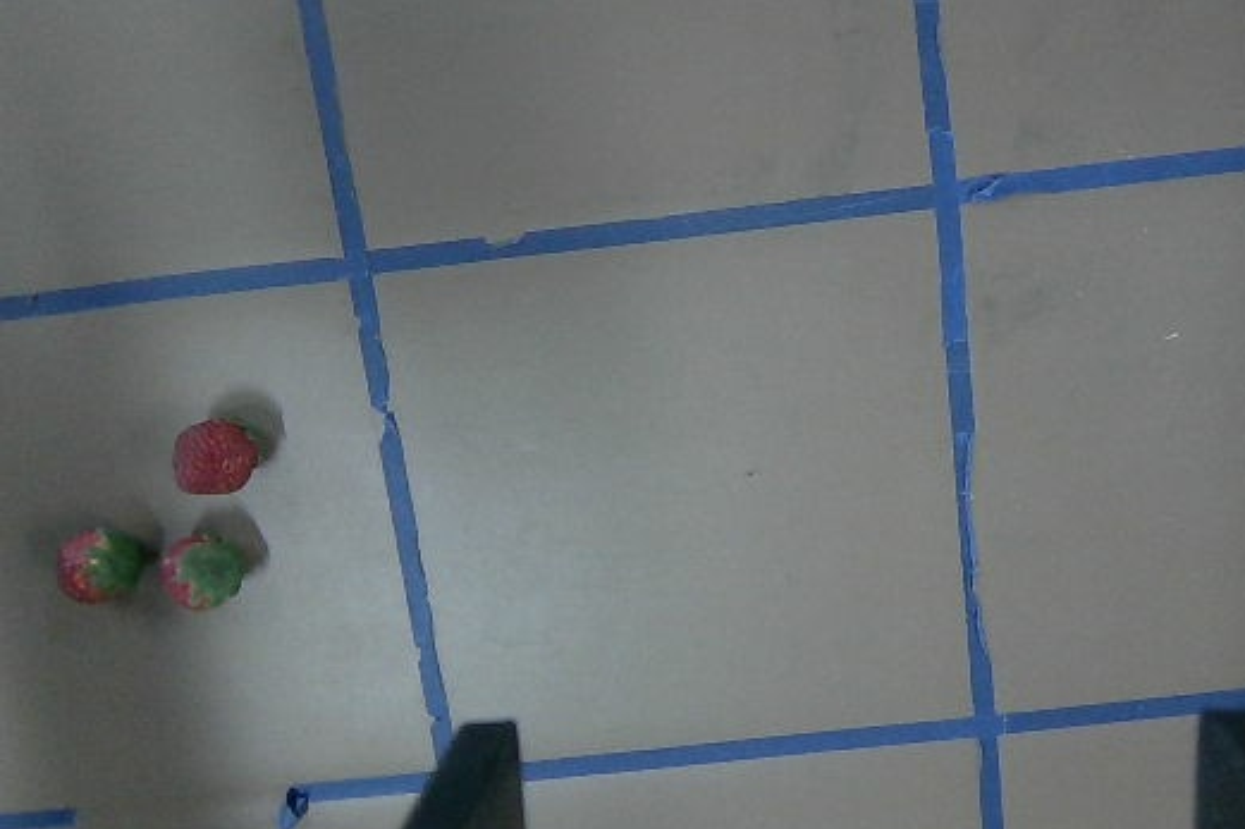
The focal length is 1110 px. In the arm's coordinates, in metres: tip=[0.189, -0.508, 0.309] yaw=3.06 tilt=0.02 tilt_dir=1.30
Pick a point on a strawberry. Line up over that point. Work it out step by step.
Strawberry: pixel (103, 560)
Going straight down, the gripper lands at: (806, 391)
Error right in the picture ≈ -0.292 m
Error up in the picture ≈ -0.061 m
Picture right, in the arm's axes = (cos(yaw), sin(yaw)) = (cos(3.06), sin(3.06)) = (-0.997, 0.082)
Picture up, in the arm's axes = (-sin(yaw), cos(yaw)) = (-0.082, -0.997)
Move = error right × picture right + error up × picture up = -0.292 × (-0.997, 0.082) + (-0.061) × (-0.082, -0.997) = (0.296, 0.037) m
New position = tip + move = (0.189, -0.508) + (0.296, 0.037) = (0.485, -0.471) m
Distance to move = √(0.296² + 0.037²) = 0.298 m
Lined up already (within 0.02 m)? 0.298 ≥ 0.02, so no
